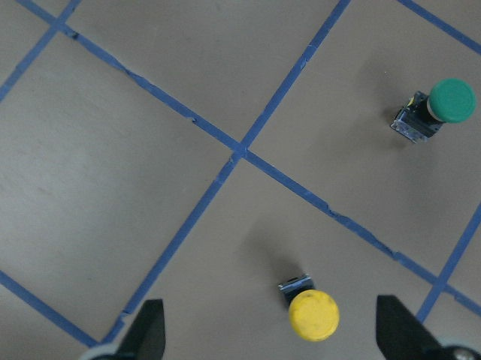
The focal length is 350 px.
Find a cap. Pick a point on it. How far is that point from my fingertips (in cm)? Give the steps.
Where the fingertips would meet: at (267, 305), depth ≈ 16.0 cm
Cap: at (313, 309), depth ≈ 27.6 cm
Forward = object depth − fingertip depth = 27.6 − 16.0 = 11.6 cm
Right of the fingertips ≈ 4.4 cm
Down from the fingertips ≈ 4.5 cm
Total distance = √(forward² + right² + down²) = √(11.6² + 4.4² + 4.5²) = 13.2 cm
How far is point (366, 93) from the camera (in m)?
0.366
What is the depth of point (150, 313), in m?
0.132
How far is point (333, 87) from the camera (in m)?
0.368
